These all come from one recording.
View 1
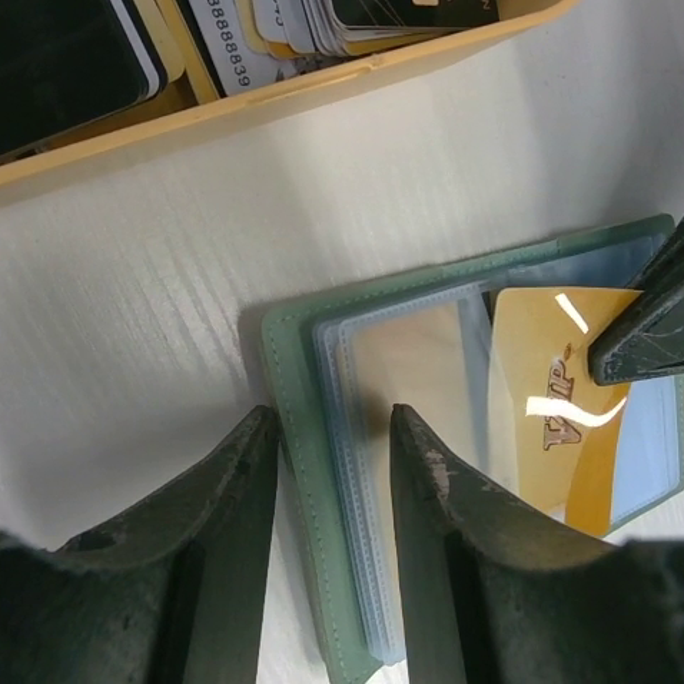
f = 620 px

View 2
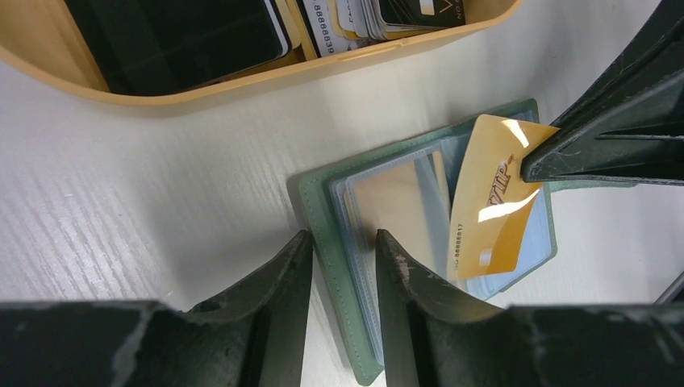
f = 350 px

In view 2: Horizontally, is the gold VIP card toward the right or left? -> right
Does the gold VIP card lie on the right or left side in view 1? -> right
